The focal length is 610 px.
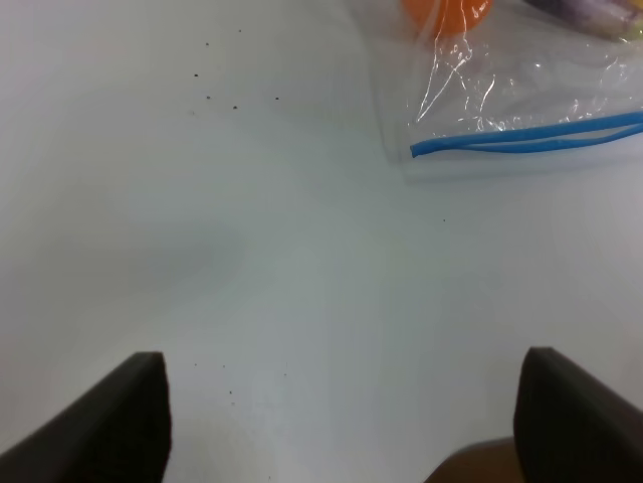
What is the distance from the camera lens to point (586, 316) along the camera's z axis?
36.8 centimetres

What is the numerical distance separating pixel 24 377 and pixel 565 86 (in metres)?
0.42

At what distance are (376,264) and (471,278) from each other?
0.06 m

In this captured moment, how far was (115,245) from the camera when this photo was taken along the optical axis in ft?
1.31

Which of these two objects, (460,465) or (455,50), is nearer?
(460,465)

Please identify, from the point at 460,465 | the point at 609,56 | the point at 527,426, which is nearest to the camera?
the point at 527,426

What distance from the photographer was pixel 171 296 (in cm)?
37.7

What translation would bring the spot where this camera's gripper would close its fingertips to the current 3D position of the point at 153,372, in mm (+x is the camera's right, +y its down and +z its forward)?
(-36, -6, -10)

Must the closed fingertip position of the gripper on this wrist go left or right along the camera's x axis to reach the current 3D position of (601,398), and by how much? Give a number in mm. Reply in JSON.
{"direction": "right", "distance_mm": 41}

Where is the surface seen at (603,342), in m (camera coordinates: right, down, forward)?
(0.160, 0.056, 0.357)

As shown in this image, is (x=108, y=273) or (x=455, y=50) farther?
(x=455, y=50)

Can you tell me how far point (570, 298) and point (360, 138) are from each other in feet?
0.61

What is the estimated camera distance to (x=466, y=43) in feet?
1.63

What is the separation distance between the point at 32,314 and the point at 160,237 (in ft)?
0.29

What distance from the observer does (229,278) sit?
15.17 inches

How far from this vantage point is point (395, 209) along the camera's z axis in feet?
1.38

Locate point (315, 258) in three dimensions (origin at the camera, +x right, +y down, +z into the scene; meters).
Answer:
(-0.007, 0.008, 0.394)

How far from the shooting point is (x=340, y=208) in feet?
1.38

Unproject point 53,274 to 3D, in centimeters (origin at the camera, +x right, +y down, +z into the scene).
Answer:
(-17.2, 1.8, 38.7)

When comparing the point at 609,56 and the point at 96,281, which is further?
the point at 609,56

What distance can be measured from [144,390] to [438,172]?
14.14 inches

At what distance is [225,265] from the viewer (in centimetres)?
39.1

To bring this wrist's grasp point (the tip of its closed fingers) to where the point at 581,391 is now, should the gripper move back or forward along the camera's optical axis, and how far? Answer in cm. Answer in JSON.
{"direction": "back", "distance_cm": 2.3}

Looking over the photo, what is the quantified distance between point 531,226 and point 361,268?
4.73 inches

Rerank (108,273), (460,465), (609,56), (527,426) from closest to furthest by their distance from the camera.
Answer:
(527,426)
(460,465)
(108,273)
(609,56)

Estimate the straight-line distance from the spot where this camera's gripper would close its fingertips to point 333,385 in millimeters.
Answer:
224

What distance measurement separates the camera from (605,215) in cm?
41.6
